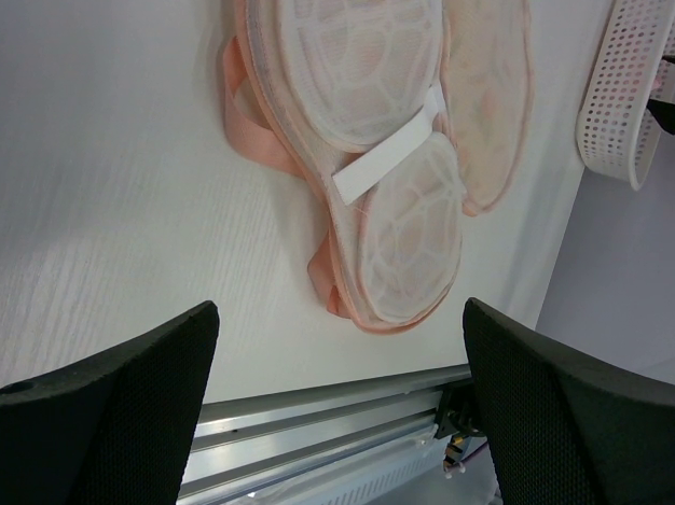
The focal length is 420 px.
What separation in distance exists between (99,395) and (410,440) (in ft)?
1.485

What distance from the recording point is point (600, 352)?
755 mm

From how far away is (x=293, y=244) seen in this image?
0.272m

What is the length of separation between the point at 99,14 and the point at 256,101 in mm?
76

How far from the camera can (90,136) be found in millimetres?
174

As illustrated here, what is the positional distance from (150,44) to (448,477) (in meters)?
0.625

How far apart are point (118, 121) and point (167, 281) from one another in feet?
0.262

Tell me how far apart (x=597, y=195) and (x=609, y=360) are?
0.992 ft

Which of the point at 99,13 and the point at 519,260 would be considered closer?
the point at 99,13

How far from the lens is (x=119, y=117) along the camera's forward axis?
0.592 feet

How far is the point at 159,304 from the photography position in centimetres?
21.5

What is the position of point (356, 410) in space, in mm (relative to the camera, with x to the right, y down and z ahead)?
(17, 142, 378)

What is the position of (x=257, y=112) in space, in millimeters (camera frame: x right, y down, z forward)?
(-42, -73, 220)

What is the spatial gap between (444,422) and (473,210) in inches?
10.62

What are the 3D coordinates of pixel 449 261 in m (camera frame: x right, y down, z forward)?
(0.102, 0.008, 0.385)

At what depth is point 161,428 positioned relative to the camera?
0.338ft

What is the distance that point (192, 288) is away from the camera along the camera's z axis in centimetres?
22.7

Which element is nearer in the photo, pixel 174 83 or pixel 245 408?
pixel 174 83

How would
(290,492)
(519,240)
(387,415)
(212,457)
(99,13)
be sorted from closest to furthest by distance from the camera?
(99,13) → (212,457) → (290,492) → (387,415) → (519,240)

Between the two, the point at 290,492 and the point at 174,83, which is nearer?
the point at 174,83

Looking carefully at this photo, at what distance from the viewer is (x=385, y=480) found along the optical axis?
454 millimetres

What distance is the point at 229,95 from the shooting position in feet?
0.664

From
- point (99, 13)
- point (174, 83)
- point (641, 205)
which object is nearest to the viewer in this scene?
point (99, 13)
